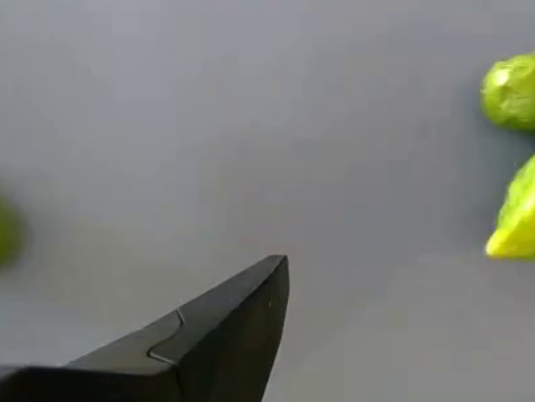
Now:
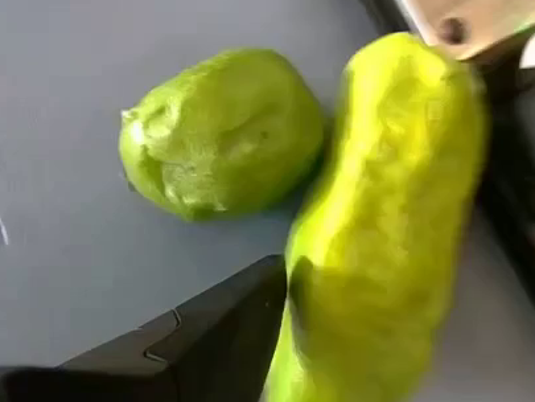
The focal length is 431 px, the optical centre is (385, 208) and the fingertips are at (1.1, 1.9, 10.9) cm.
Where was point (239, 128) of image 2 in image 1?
out of view
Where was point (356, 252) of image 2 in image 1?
out of view
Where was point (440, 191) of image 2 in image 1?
out of view
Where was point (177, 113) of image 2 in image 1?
[530, 71]
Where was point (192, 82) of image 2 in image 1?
out of view
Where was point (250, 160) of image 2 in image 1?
out of view
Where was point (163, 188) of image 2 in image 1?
[502, 101]
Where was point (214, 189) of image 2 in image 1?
[525, 110]
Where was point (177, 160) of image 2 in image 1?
[518, 91]
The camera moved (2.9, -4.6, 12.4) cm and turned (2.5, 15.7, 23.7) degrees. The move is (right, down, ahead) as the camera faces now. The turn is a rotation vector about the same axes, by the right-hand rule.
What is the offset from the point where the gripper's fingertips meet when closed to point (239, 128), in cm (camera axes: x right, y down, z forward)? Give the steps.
In image 1: out of view, so can't triangulate
Estimated depth ≈ 10.2 cm
Right of the camera = (x − centre x) × depth / focal length = (239 − 385) × 10.2 / 431 = -3.5 cm
Down from the camera = (y − centre y) × depth / focal length = (128 − 208) × 10.2 / 431 = -1.9 cm
Offset = (right, down, depth) − fingertips = (-3.5, -1.9, 10.2) − (1.1, 1.9, 10.9) = (-4.6, -3.8, -0.7) cm
If I closed now, would that point be between the fingertips? no
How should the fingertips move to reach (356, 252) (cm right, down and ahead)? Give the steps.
In image 1: out of view, so can't triangulate
Estimated depth ≈ 11.1 cm
Right of the camera = (x − centre x) × depth / focal length = (356 − 385) × 11.1 / 431 = -0.7 cm
Down from the camera = (y − centre y) × depth / focal length = (252 − 208) × 11.1 / 431 = 1.1 cm
Offset = (right, down, depth) − fingertips = (-0.7, 1.1, 11.1) − (1.1, 1.9, 10.9) = (-1.8, -0.8, 0.2) cm
If I closed now, would that point be between the fingertips? yes
